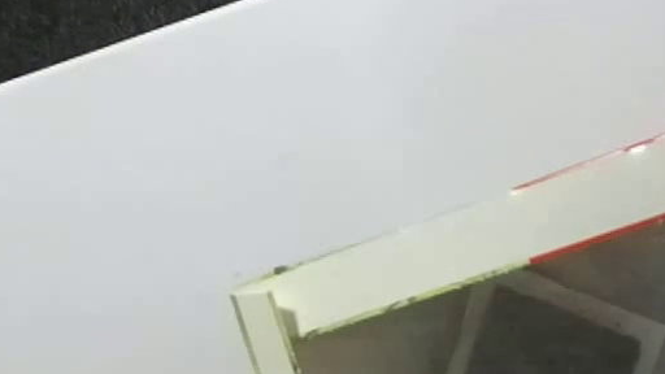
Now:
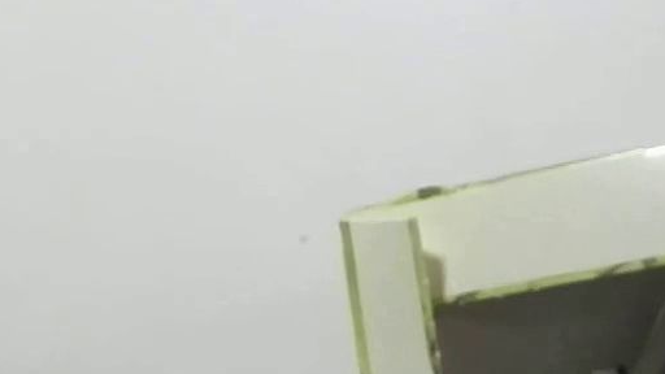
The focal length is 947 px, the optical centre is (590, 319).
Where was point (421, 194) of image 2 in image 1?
[276, 271]
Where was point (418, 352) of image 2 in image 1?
[288, 371]
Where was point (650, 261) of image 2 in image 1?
[411, 299]
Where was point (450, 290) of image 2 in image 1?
[301, 329]
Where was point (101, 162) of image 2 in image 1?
[73, 234]
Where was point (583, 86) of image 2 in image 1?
[421, 131]
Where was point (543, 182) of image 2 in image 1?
[346, 256]
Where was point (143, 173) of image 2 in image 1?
[106, 238]
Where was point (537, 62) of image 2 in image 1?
[384, 118]
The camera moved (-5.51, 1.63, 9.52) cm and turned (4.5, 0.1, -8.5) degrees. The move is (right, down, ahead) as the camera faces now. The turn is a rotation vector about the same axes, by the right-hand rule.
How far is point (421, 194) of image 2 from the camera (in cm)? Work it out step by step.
In image 1: (276, 271)
Lens distortion: small
With the camera's turn undone = (276, 271) rotated by (-4.5, -0.1, 8.5) degrees = (280, 299)
Shift in x = 280 - 421 = -141 px
Pixels from centre = 280 - 590 = -310 px
Depth = (focal length × move right - pixels from centre × move ahead) / shift = (947 × (-5.51) - (-310) × 9.52) / (-141) = (-5217.97 - (-2951.2)) / (-141) = -2266.77 / (-141) = 16.1 cm
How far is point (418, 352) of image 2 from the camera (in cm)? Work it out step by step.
In image 1: (288, 371)
Lens distortion: small
With the camera's turn undone = (288, 371) rotated by (-4.5, -0.1, 8.5) degrees = (275, 400)
Shift in x = 275 - 418 = -143 px
Pixels from centre = 275 - 590 = -315 px
Depth = (focal length × move right - pixels from centre × move ahead) / shift = (947 × (-5.51) - (-315) × 9.52) / (-143) = (-5217.97 - (-2998.8)) / (-143) = -2219.17 / (-143) = 15.5 cm
